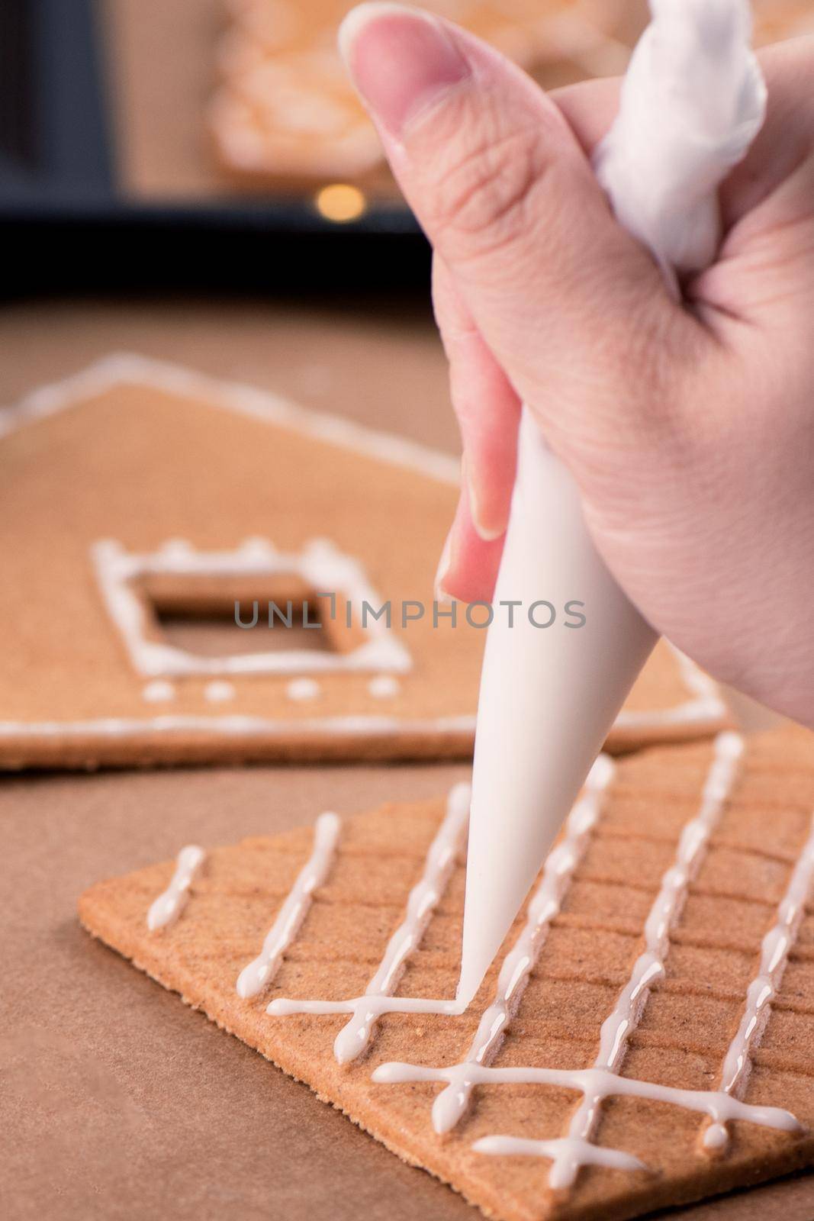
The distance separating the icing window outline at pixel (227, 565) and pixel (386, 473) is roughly 5.1 centimeters.
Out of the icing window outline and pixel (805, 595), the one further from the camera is the icing window outline.
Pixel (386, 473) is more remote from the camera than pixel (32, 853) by 11.1 centimeters.
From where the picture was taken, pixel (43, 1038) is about 24.7 centimeters away.
